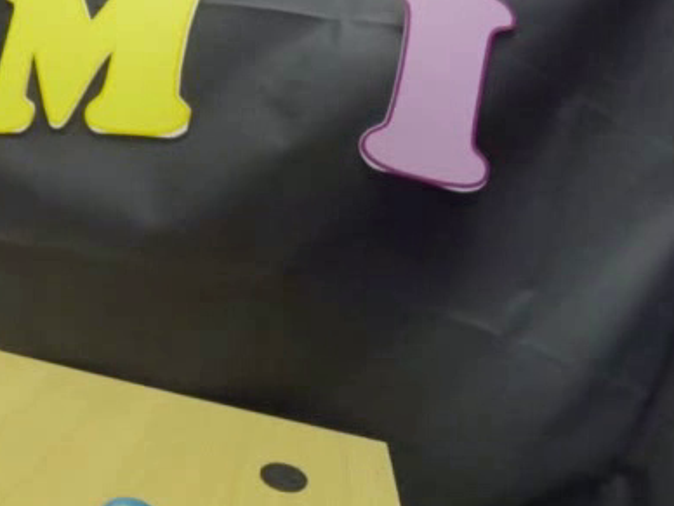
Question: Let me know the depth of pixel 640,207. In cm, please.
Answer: ~73.1 cm

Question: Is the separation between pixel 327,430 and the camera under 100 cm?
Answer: yep

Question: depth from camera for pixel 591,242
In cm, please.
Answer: ~73.5 cm

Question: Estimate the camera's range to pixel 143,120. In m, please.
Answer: ~0.706 m

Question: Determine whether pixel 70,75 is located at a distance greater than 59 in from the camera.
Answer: nope

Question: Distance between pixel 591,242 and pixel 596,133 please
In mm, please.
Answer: ~174 mm

